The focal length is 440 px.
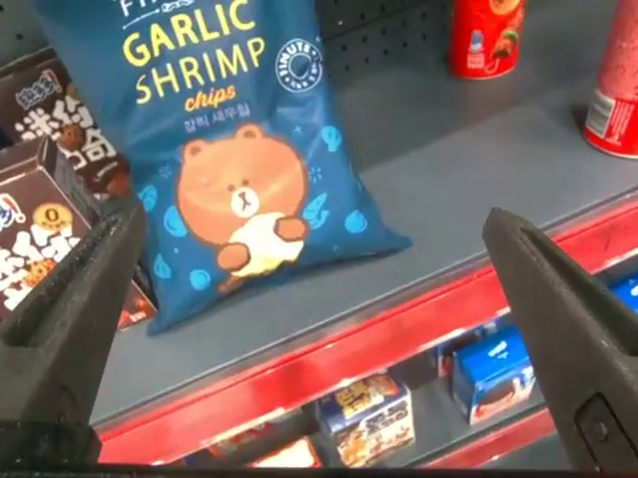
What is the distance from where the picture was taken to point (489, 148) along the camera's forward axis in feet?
1.312

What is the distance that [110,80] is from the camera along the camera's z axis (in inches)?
11.00

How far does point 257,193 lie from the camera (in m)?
0.279

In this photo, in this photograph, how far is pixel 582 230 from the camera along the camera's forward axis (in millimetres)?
326

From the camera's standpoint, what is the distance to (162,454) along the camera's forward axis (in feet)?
0.966

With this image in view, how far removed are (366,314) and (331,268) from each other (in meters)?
0.048

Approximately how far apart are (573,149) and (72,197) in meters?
0.384

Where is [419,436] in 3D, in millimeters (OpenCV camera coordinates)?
(146, 289, 648)

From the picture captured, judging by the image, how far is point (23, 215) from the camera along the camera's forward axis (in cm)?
23.8

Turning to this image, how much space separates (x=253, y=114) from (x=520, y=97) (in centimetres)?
28.6

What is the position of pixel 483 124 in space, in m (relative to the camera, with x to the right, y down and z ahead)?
(0.152, -0.107, 0.423)

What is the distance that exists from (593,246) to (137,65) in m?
0.341

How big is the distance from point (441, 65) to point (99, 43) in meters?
0.365

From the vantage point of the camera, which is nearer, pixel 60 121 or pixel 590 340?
pixel 590 340

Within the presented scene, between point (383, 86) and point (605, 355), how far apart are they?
456 millimetres

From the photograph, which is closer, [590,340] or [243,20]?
[590,340]

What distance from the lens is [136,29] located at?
272 millimetres

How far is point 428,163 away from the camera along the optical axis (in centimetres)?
40.0

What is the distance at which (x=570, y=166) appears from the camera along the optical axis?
368 mm

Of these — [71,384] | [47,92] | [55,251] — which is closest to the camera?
[71,384]

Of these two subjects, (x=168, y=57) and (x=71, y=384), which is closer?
(x=71, y=384)

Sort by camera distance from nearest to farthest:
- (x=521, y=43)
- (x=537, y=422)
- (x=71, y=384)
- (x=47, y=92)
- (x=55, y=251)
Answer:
(x=71, y=384) < (x=55, y=251) < (x=47, y=92) < (x=521, y=43) < (x=537, y=422)

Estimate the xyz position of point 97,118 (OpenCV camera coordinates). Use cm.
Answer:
(-15.5, -8.4, 29.4)
